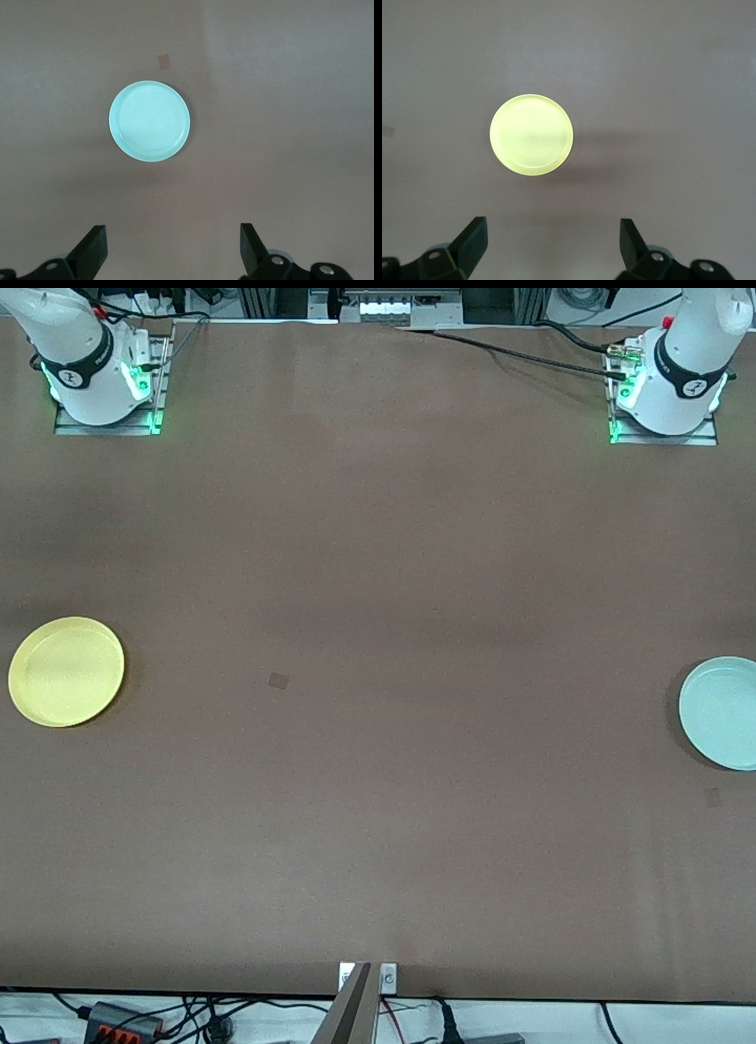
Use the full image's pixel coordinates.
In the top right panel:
Operator: What left-right shift would put the TCP in line with the yellow plate near (532, 134)?
1: right by 0.07m
2: left by 0.07m
Robot: 2
Operator: How far forward must the end effector still travel before its fingertips draw even with the yellow plate near (532, 134)?
1: 0.36m
2: 0.18m
Robot: 1
Operator: How should the TCP move vertically in its camera image, up or down, to point straight at the yellow plate near (532, 134)?
1: down
2: up
Robot: 2
